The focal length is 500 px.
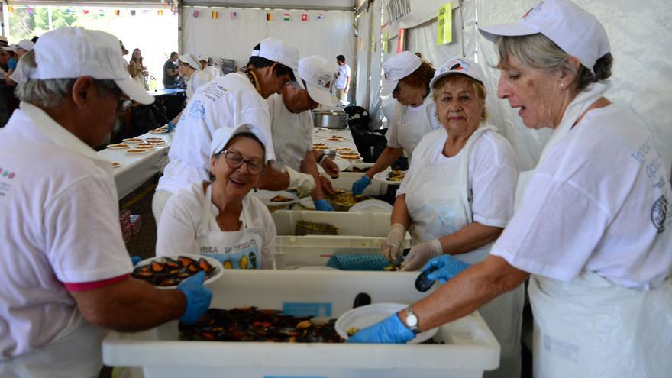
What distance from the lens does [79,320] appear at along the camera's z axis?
4.31 ft

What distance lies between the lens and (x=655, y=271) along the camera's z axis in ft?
4.21

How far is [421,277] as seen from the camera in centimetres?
161

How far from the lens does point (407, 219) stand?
2377 millimetres

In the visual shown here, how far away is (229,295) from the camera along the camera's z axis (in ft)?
5.48

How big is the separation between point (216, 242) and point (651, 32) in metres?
1.77

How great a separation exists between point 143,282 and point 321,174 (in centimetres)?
253

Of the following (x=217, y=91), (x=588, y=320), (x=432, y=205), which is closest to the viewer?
(x=588, y=320)

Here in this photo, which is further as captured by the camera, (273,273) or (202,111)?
(202,111)

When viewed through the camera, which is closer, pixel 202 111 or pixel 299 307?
pixel 299 307

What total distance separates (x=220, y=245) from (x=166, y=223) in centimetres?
22

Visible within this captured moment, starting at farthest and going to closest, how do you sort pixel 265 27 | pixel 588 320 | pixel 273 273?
pixel 265 27 → pixel 273 273 → pixel 588 320

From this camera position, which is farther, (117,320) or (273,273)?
(273,273)

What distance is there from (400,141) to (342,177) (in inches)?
21.5

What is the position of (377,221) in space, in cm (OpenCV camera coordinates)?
(24, 19, 283)

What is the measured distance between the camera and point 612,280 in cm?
131

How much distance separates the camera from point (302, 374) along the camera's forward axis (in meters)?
1.23

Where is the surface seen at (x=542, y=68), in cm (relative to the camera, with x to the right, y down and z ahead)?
(56, -33, 135)

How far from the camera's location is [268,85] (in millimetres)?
2926

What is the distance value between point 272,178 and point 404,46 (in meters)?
3.99

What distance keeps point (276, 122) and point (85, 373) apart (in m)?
2.27

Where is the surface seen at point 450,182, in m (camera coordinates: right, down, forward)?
(0.50, -0.03, 2.16)

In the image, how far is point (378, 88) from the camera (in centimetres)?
870
